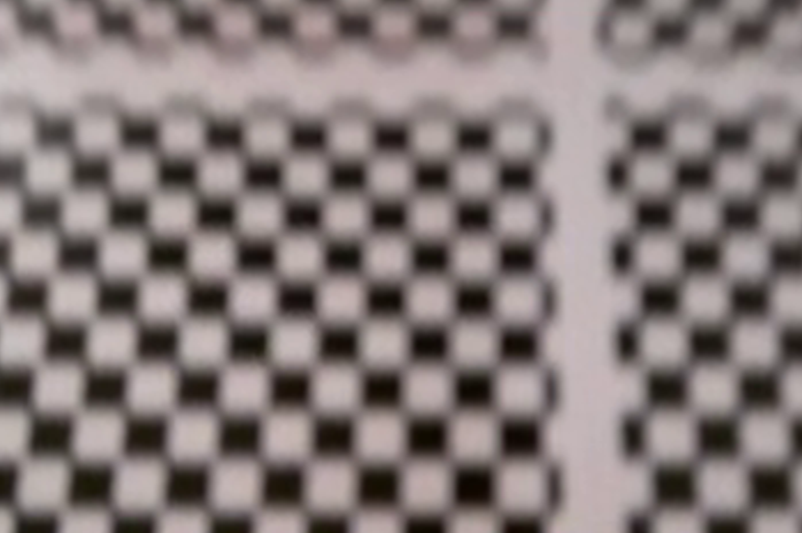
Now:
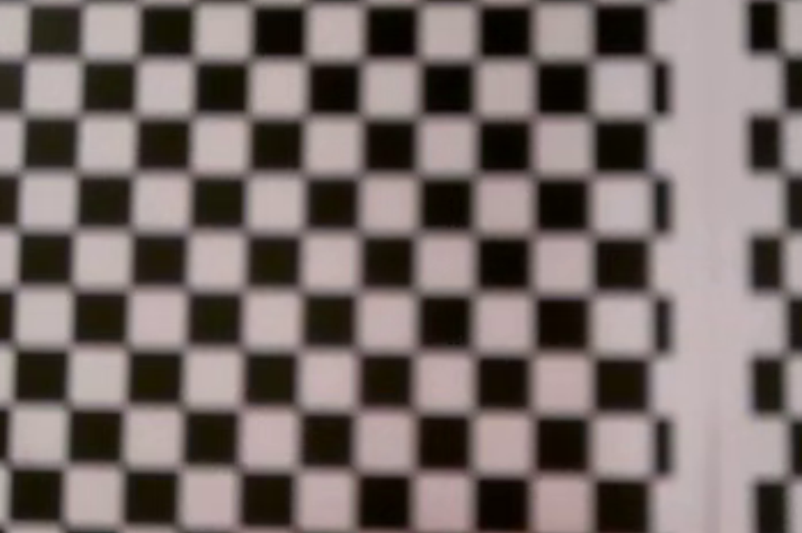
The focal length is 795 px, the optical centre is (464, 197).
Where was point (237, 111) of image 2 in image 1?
[207, 410]
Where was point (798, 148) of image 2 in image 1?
[657, 445]
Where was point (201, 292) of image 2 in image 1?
out of view
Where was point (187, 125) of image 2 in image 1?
[164, 422]
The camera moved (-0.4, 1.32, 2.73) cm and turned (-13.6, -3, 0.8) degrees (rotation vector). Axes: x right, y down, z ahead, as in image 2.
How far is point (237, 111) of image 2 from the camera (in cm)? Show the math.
Same point in image 1: (207, 410)
Lens distortion: small
With the camera's turn undone = (207, 410) rotated by (13.6, 3, -0.8) degrees = (262, 218)
Disparity in y = 218 - 111 = 107 px
Pixels from centre = 218 - 197 = 21 px
Depth = (focal length * move down - pixels from centre * move ahead) / disparity = (795 * 1.32 - 21 * 2.73) / 107 = (1049.4 - 57.33) / 107 = 992.07 / 107 = 9.3 cm
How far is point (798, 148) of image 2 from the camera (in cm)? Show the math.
Same point in image 1: (657, 445)
Lens distortion: small
With the camera's turn undone = (657, 445) rotated by (13.6, 3, -0.8) degrees = (694, 248)
Disparity in x = 694 - 798 = -104 px
Pixels from centre = 694 - 464 = 230 px
Depth = (focal length * move right - pixels from centre * move ahead) / disparity = (795 * (-0.4) - 230 * 2.73) / (-104) = (-318 - 627.9) / (-104) = -945.9 / (-104) = 9.1 cm
